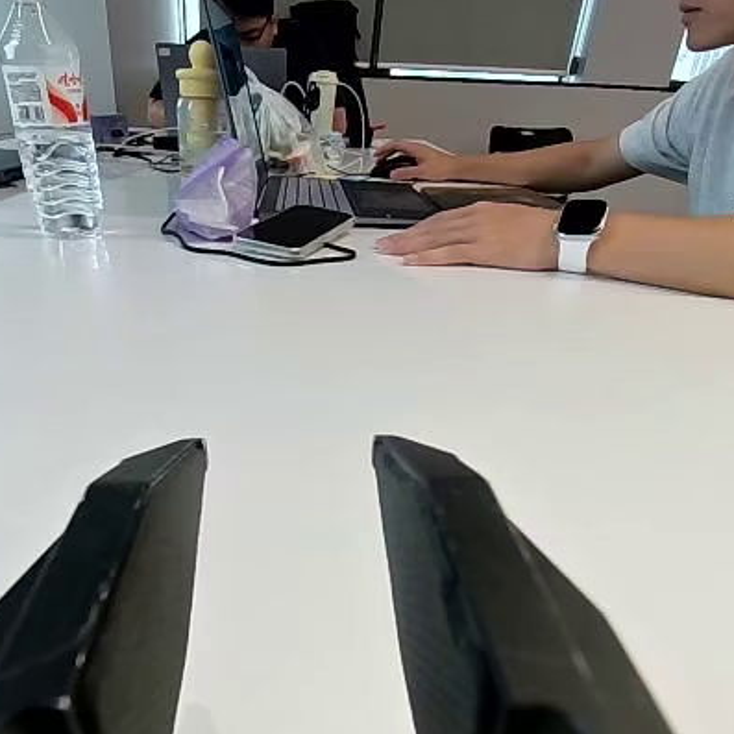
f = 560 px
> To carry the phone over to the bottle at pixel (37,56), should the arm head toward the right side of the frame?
No.
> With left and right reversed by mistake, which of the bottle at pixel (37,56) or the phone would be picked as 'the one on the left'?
The phone.
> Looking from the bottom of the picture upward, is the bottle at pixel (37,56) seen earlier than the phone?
No.
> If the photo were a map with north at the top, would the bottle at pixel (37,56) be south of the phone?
No.
